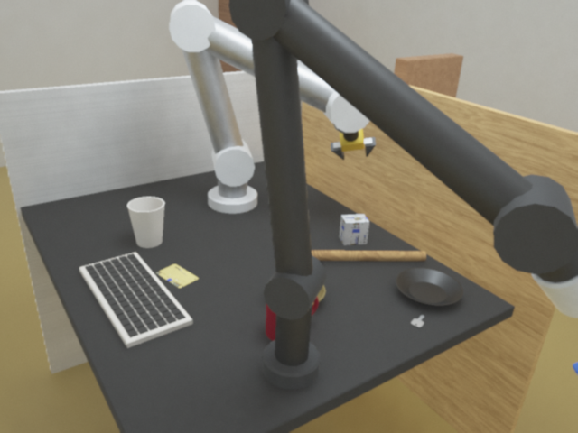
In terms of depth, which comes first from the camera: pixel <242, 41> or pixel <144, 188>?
pixel <242, 41>
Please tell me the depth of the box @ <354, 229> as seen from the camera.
about 130 cm
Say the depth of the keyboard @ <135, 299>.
about 105 cm
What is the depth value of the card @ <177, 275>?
about 116 cm
